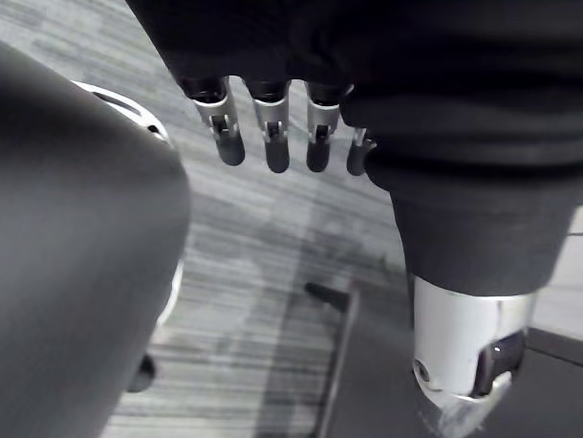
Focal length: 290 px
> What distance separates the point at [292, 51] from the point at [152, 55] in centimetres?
66.7
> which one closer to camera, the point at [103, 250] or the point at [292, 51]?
point at [292, 51]
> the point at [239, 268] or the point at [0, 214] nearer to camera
point at [0, 214]
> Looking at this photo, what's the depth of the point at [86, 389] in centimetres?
12.4
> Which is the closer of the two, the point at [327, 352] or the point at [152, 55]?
point at [152, 55]
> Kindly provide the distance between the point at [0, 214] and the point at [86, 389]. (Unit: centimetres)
7.9
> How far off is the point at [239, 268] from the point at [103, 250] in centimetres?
52.9
